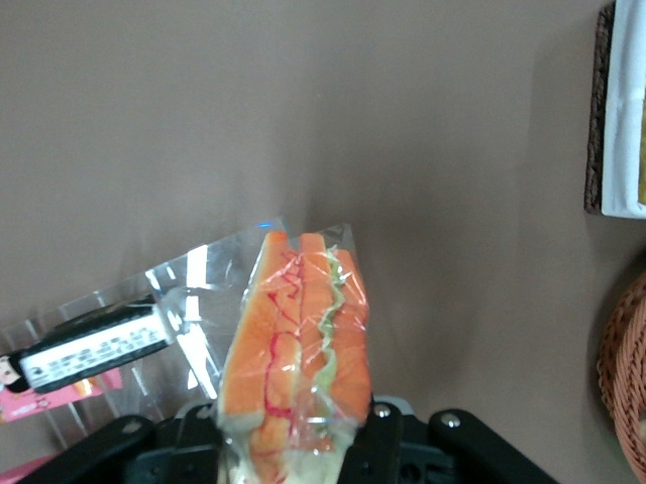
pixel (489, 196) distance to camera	14.8 inches
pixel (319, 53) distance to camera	13.8 inches
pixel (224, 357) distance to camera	9.7 inches
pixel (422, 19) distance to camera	14.1 inches
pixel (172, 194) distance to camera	13.5 inches
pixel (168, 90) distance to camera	13.3 inches
